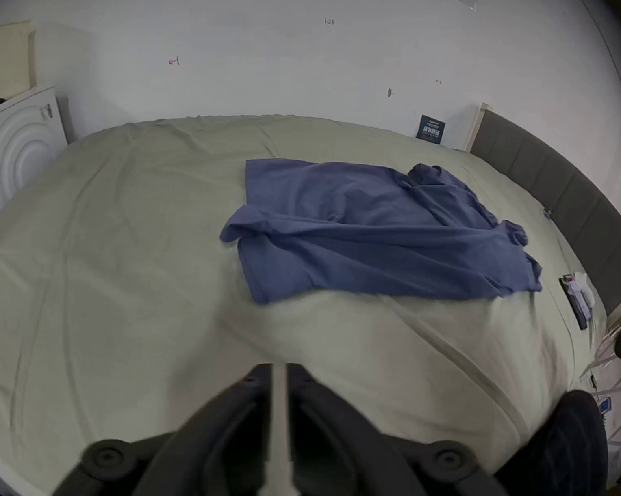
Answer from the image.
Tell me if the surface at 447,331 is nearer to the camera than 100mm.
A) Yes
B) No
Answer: B
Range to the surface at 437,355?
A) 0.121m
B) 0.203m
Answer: B
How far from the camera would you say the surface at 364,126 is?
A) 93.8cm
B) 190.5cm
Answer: A
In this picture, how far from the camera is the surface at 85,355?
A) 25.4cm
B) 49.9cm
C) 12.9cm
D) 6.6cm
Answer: C
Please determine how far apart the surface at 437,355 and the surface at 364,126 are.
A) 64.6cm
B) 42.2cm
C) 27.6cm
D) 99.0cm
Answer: D
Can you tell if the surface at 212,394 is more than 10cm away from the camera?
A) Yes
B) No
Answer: A
